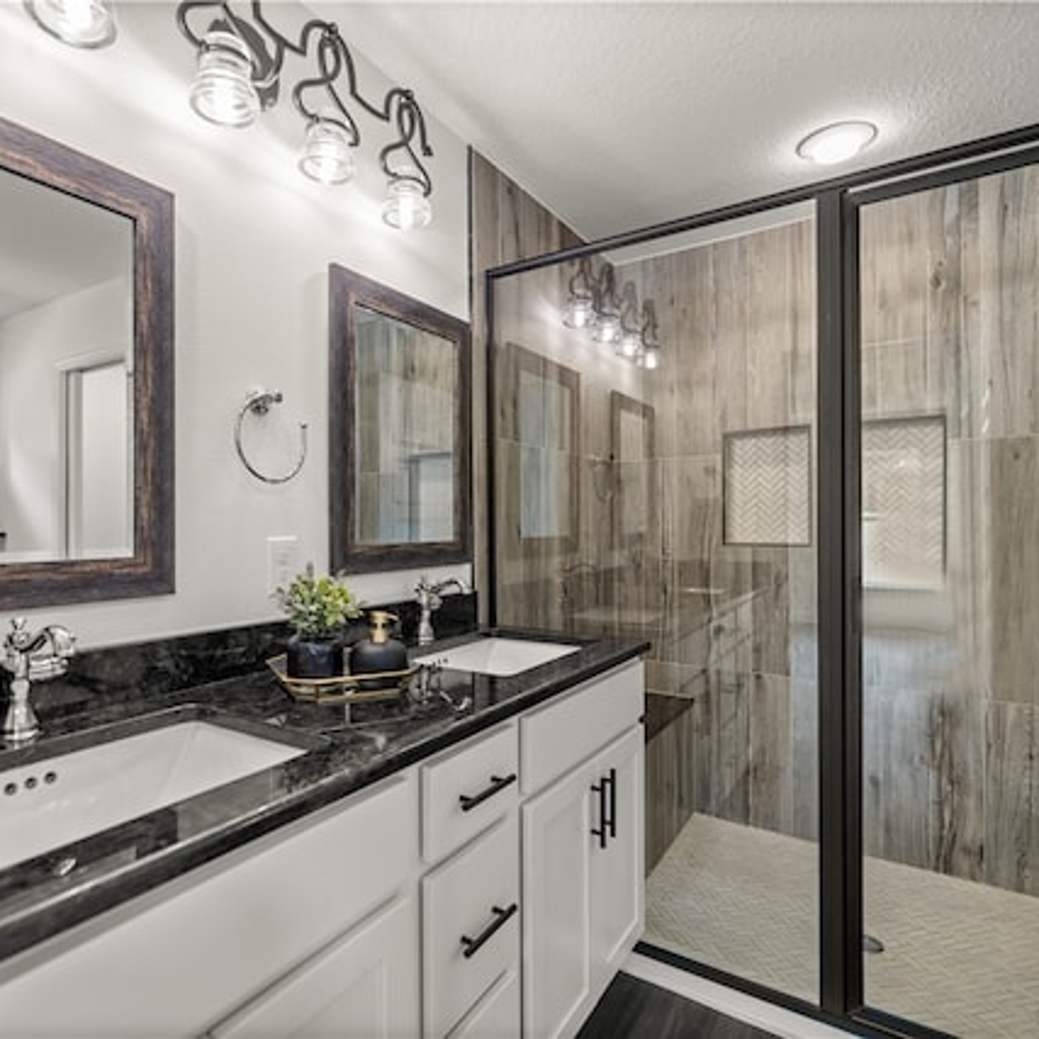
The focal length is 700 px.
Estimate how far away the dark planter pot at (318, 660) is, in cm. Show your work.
Edges: (285, 657), (343, 657)
Actual span ≈ 10.6 cm
Span in pixels = 343 - 285 = 58 px
Distance from the camera = focal length * actual span / span in pixels = 700 * 10.6 / 58 = 127.9 cm
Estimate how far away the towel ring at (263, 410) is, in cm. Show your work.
Edges: (271, 389), (271, 486)
Actual span ≈ 21.1 cm
Span in pixels = 486 - 389 = 97 px
Distance from the camera = focal length * actual span / span in pixels = 700 * 21.1 / 97 = 152.3 cm
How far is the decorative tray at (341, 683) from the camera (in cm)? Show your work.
Edges: (269, 671), (410, 683)
Actual span ≈ 26.1 cm
Span in pixels = sqrt((410 - 269)^2 + (683 - 671)^2) = 142 px
Distance from the camera = focal length * actual span / span in pixels = 700 * 26.1 / 142 = 128.7 cm
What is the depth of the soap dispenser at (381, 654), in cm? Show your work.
Edges: (377, 609), (377, 689)
Actual span ≈ 14.9 cm
Span in pixels = 689 - 609 = 80 px
Distance from the camera = focal length * actual span / span in pixels = 700 * 14.9 / 80 = 130.4 cm
